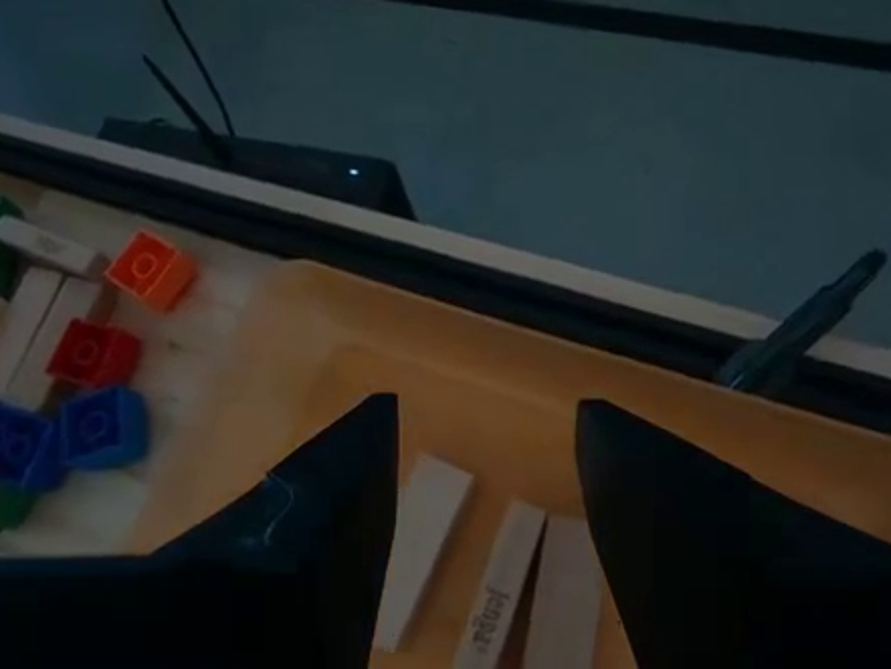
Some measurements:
Operator question: how far should I jog the arm left/right and up/down to center on the tan wooden block at [433, 496] in metres? 0.011 m to the left, then 0.114 m down
The small blue block at [106, 415] — how far ahead of the fingertips along the approach axis in metres? Approx. 0.178 m
In this image, how far are the gripper's fingertips from the orange block at [154, 271] in metres? Approx. 0.284 m
How far are you from the orange tray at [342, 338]? Measure from the fingertips. (in metres) Approx. 0.224 m
Ignoring left-right and up-down, how far ahead of the fingers along the approach axis is the tan wooden block at [433, 496] in metres? Approx. 0.134 m
Does the end effector need a leftward or rightward shift to align with the small blue block at [106, 415]? Left
